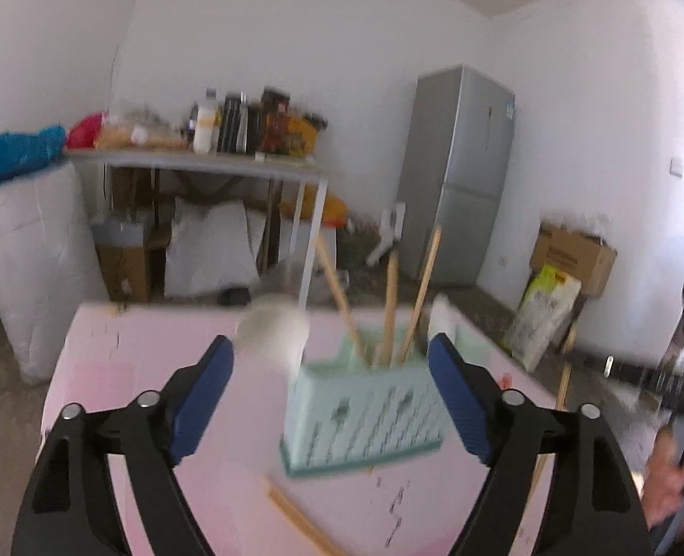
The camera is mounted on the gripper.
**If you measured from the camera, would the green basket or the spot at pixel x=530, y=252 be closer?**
the green basket

